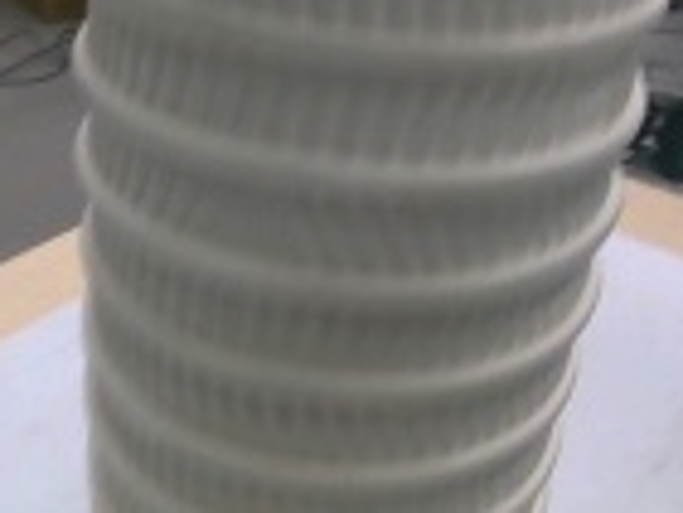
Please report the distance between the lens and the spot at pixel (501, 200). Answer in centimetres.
Maybe 12.2 centimetres.

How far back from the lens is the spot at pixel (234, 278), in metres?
Close to 0.124 metres.

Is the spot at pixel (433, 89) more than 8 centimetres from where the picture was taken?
yep

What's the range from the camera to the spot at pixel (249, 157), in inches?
Its depth is about 4.6 inches.

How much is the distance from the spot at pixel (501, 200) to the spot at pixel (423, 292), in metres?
Just about 0.014 metres.

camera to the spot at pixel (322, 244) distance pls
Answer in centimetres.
Around 12.0 centimetres.

